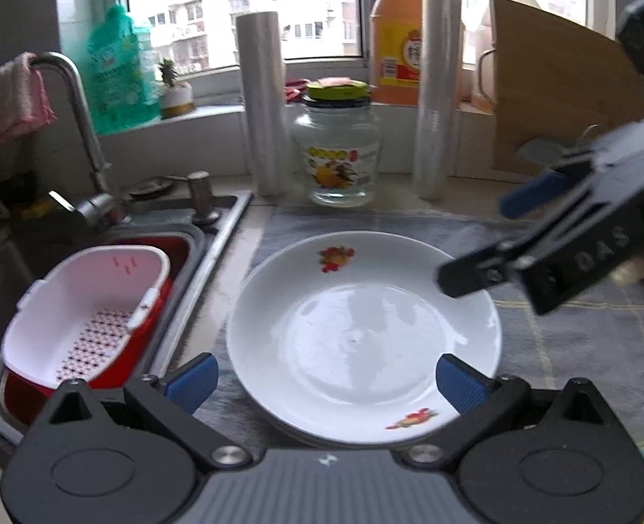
In terms of depth, which comes first from the camera: the surface at [75, 340] or the surface at [304, 41]?
the surface at [75, 340]

Can you tell if the surface at [228, 275] is more than 0.2 meters away from the camera? Reply YES or NO.
YES

Which is the closer of the two, the surface at [505, 142] or the surface at [72, 368]?
the surface at [72, 368]

Which one is more in the foreground, the surface at [572, 63] or the surface at [490, 425]?
the surface at [490, 425]

What is the distance between the surface at [490, 425] and the surface at [505, 142], measured point to point?
roughly 0.388 meters

how far is it the surface at [228, 275] to the surface at [72, 368]
roughly 0.201 meters

